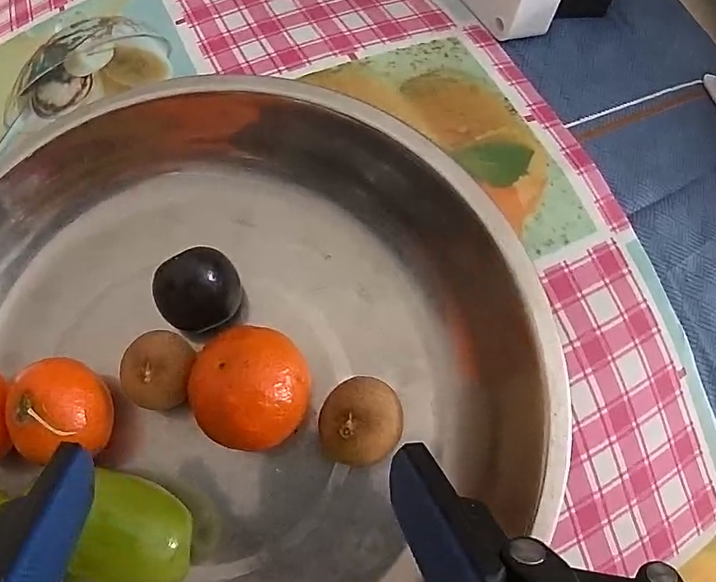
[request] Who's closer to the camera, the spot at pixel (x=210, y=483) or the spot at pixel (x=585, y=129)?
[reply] the spot at pixel (x=210, y=483)
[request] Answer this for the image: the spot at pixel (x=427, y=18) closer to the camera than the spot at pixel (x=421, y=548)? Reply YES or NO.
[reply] NO
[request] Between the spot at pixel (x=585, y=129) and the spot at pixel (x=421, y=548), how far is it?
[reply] Approximately 197 millimetres.
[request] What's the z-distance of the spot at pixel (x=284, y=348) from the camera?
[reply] Its depth is about 143 millimetres.
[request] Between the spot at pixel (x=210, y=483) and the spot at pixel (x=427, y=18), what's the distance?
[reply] About 233 millimetres.
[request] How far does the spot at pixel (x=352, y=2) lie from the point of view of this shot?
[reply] That's 232 millimetres.
